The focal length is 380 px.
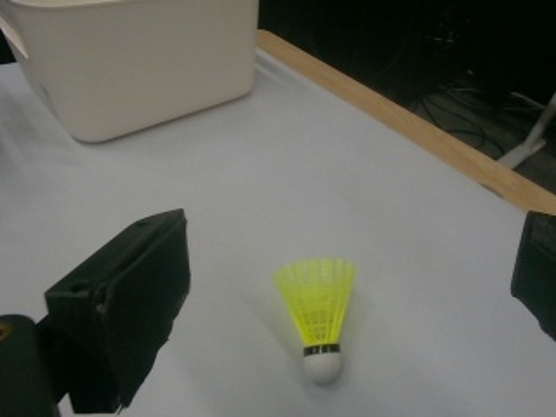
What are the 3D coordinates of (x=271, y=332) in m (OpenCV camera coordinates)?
(-0.004, 0.095, 0.291)

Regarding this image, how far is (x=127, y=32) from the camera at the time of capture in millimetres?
370

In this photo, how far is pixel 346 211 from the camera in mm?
387

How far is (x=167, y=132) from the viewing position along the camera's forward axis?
459mm

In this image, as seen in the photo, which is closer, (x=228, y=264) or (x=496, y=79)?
(x=228, y=264)

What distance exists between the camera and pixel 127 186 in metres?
0.393

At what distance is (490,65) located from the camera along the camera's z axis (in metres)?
1.721

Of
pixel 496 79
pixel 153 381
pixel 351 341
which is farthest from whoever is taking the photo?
pixel 496 79

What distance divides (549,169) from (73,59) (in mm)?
1840

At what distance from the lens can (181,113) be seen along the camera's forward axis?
0.475 meters

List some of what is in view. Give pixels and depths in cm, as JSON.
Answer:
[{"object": "shuttlecock", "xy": [318, 317], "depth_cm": 26.4}]

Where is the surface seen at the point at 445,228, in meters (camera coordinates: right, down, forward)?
(0.174, 0.021, 0.377)

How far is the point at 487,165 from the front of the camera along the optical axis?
481mm

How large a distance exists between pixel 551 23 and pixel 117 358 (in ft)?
6.579

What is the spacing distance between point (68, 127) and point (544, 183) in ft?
5.666

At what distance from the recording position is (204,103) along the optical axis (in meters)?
0.485

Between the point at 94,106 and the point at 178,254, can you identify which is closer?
the point at 178,254
